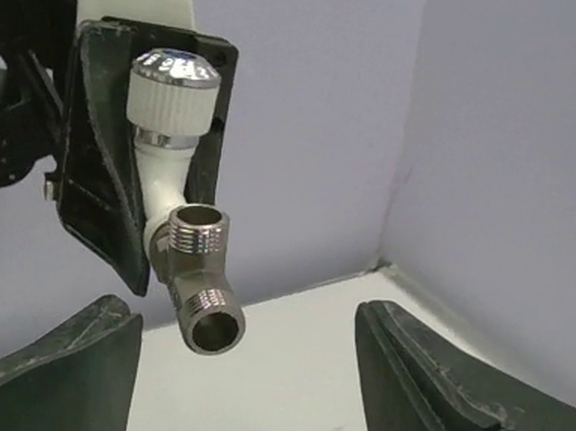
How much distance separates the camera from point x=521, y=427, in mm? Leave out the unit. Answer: 75
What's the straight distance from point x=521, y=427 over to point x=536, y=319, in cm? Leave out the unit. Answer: 88.5
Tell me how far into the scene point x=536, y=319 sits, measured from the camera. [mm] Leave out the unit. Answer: 895
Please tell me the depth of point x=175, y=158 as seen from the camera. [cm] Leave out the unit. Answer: 27.4
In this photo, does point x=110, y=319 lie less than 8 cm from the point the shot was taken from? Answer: Nope.
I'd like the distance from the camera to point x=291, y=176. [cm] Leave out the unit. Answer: 97.6
